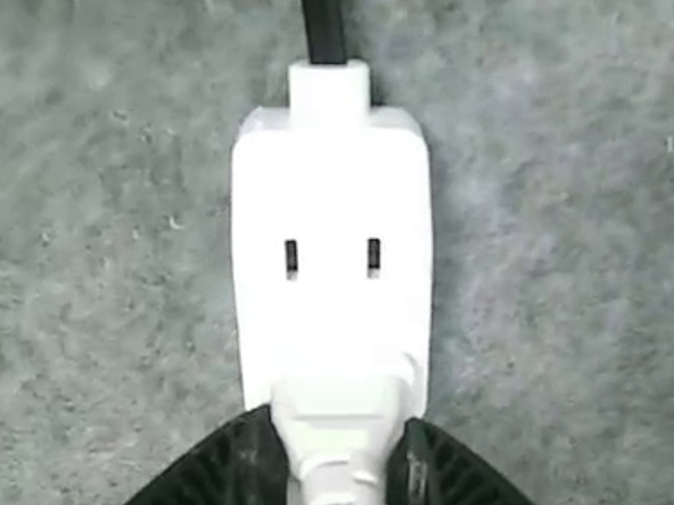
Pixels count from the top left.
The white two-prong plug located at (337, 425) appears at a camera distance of 12.0 centimetres.
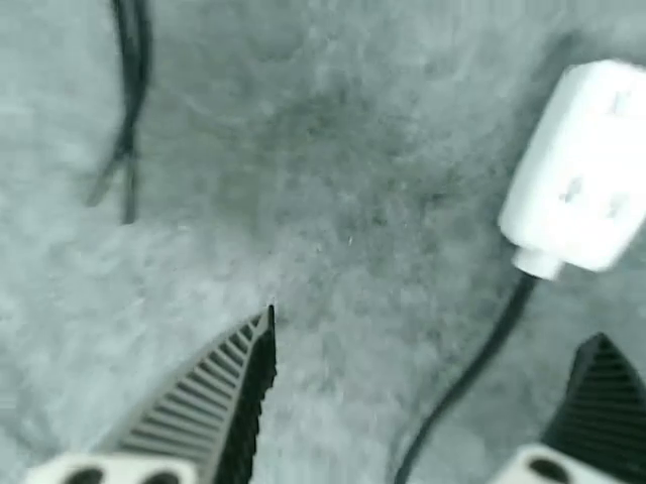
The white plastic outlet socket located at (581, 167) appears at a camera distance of 11.6 centimetres.
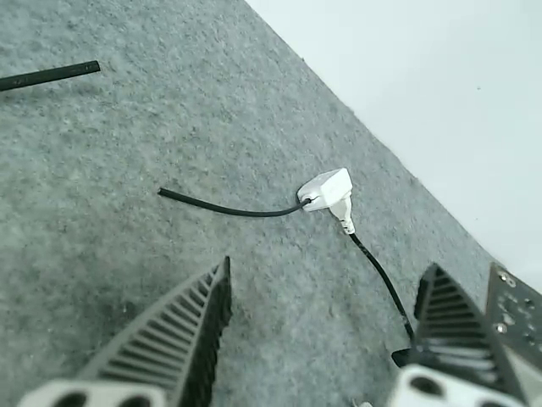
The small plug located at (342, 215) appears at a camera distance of 34.0 centimetres.
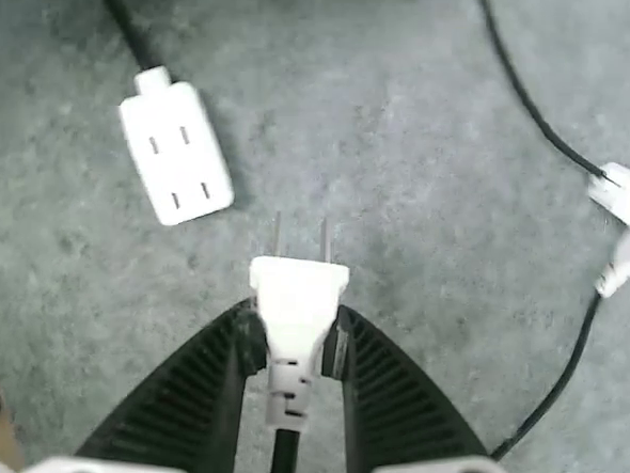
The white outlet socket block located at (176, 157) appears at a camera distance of 18.5 centimetres.
